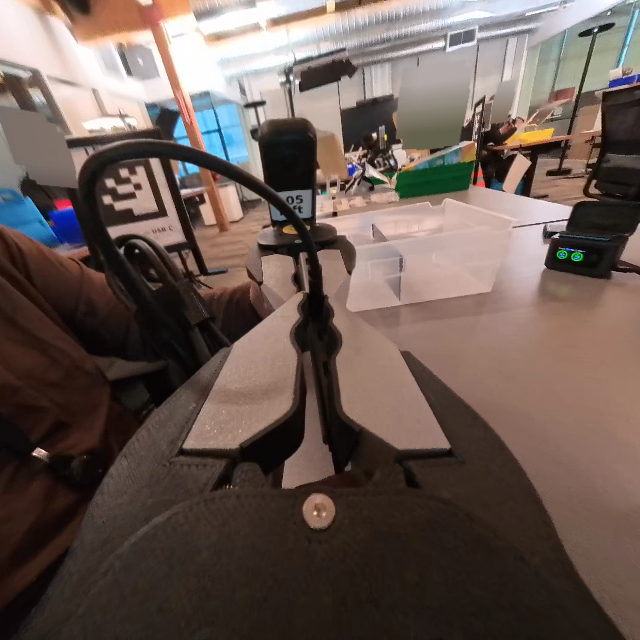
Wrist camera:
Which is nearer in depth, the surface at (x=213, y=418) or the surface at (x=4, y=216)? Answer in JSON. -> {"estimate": "surface at (x=213, y=418)"}
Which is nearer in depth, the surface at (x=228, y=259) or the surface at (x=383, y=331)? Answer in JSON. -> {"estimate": "surface at (x=383, y=331)"}
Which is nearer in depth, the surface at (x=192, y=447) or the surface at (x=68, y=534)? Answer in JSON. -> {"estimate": "surface at (x=192, y=447)"}
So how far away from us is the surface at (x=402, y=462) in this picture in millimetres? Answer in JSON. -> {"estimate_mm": 62}
